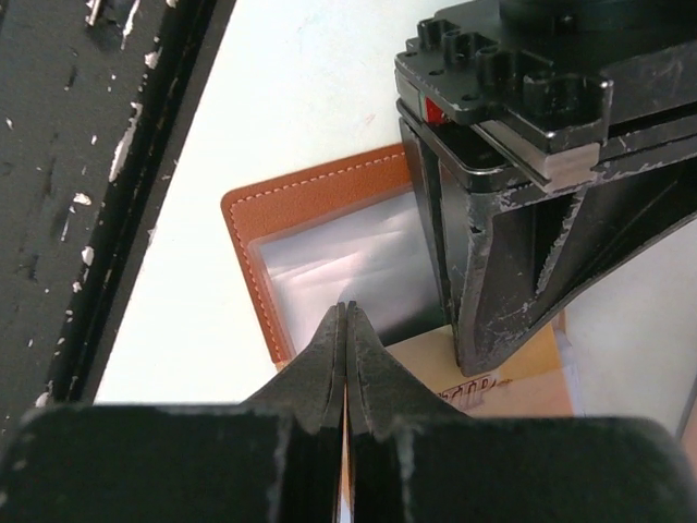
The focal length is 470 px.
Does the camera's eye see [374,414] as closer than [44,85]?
Yes

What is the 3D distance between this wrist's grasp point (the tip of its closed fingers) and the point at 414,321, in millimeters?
27

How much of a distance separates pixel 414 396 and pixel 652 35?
7.2 cm

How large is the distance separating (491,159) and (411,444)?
69mm

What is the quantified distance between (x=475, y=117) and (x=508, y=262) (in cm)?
4.6

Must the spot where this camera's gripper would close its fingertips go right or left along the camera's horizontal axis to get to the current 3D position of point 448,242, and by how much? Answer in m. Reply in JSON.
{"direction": "right", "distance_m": 0.026}

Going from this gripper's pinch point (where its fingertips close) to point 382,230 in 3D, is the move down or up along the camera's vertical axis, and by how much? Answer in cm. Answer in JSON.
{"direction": "up", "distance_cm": 2.7}

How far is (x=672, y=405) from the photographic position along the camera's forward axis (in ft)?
0.624

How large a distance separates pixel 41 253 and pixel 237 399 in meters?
0.079

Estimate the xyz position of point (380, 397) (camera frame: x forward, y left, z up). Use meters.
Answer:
(0.079, -0.005, -0.023)

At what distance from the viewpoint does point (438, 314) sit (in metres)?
0.163

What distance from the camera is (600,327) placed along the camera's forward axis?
6.95 inches

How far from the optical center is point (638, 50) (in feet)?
0.243

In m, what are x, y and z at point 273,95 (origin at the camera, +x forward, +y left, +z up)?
(0.142, 0.023, 0.050)

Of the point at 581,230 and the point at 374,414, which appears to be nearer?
the point at 374,414

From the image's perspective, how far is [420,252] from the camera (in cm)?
15.5

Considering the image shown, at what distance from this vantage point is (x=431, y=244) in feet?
0.455

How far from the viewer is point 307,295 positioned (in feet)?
0.498

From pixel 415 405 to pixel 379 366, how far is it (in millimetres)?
20

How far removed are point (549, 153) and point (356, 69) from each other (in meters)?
0.087

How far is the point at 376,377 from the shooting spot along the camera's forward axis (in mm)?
90

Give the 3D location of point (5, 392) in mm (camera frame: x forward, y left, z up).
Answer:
(154, 113, -43)

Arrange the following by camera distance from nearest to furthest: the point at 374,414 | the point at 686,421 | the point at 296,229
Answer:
1. the point at 374,414
2. the point at 296,229
3. the point at 686,421

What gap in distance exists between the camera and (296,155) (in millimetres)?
148

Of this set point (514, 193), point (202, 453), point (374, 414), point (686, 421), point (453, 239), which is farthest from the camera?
point (686, 421)

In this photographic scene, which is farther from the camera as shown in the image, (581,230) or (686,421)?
(686,421)

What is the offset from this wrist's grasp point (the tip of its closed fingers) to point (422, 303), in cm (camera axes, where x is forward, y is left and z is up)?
(1.1, -2.6, 0.3)
